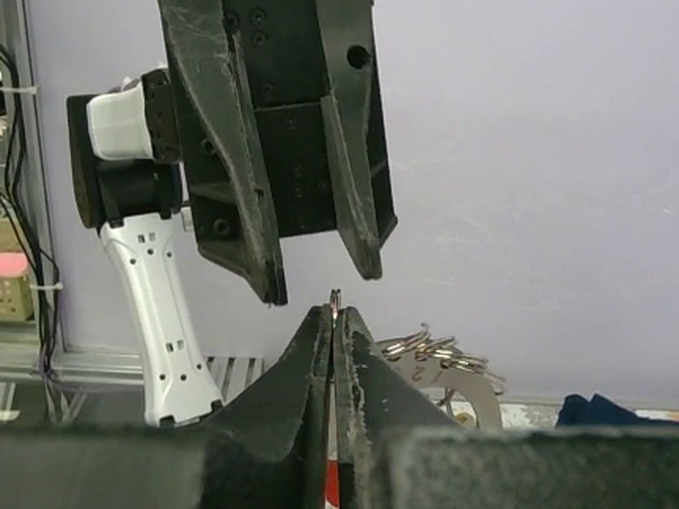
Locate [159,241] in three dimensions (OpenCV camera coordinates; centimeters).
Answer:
(-16.6, -1.3, 56.9)

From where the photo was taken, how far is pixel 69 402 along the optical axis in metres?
0.816

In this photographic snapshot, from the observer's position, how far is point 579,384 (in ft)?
3.074

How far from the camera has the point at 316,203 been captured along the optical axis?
23.8 cm

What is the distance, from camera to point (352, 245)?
179 millimetres

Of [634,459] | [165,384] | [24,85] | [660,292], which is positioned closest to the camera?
[634,459]

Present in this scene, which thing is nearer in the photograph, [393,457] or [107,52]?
[393,457]

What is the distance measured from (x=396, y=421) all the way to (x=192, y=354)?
0.504 meters

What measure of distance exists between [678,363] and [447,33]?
1.997 feet

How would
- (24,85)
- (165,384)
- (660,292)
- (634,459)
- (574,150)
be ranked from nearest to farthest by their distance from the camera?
(634,459)
(165,384)
(24,85)
(574,150)
(660,292)

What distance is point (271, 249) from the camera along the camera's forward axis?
0.168 meters

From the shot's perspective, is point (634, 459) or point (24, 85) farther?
point (24, 85)

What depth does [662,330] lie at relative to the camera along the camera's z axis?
0.902 meters

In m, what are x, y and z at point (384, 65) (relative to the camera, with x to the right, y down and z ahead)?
(0.054, -0.229, 0.739)

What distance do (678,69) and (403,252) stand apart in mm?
410

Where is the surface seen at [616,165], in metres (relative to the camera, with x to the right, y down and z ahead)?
(0.361, -0.116, 0.796)

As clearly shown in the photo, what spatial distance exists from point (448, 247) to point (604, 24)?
0.334m

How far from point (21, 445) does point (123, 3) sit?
762 mm

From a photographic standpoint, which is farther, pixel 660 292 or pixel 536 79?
pixel 660 292

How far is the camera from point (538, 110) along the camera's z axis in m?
0.764

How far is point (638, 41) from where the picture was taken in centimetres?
73.2

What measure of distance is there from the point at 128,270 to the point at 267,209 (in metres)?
0.416

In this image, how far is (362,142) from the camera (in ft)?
0.623
